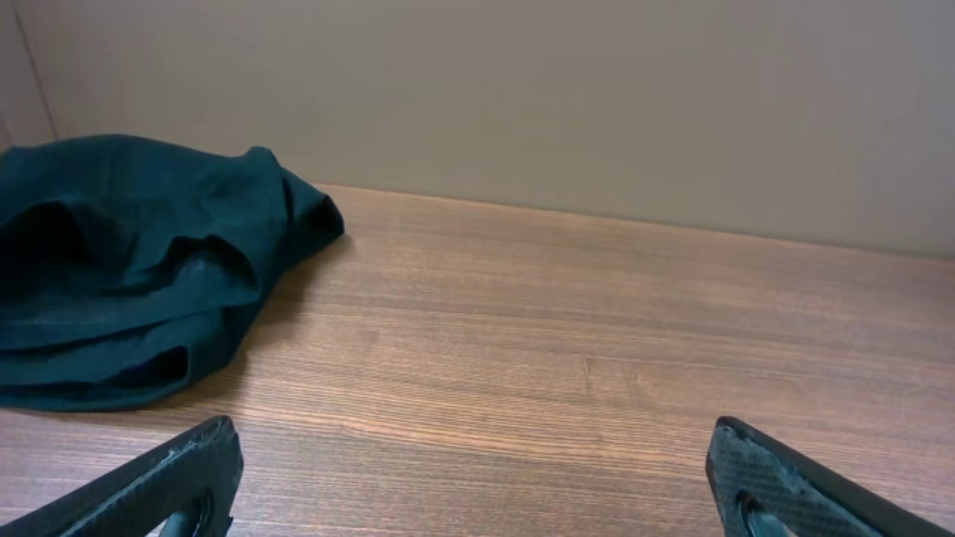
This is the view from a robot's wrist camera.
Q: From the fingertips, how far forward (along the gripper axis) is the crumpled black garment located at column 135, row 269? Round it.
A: 10 inches along the approach axis.
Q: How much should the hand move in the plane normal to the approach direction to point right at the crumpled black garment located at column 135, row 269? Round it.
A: The gripper should go 10 inches left and 3 inches down.
